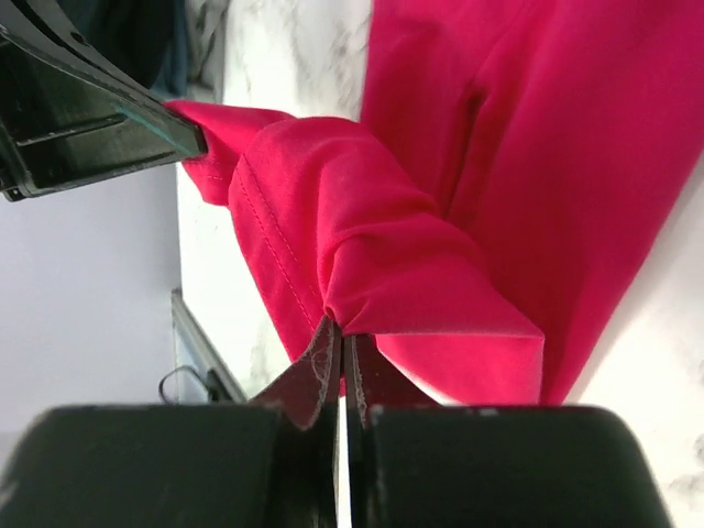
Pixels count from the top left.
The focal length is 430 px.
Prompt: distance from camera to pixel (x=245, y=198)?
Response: About 18.5 centimeters

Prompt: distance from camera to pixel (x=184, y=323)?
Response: About 77.7 centimeters

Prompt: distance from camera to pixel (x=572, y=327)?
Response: About 19.1 centimeters

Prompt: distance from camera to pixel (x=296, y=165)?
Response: About 17.0 centimeters

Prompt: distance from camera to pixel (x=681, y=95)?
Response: About 14.5 centimeters

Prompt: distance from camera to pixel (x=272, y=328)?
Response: About 46.8 centimeters

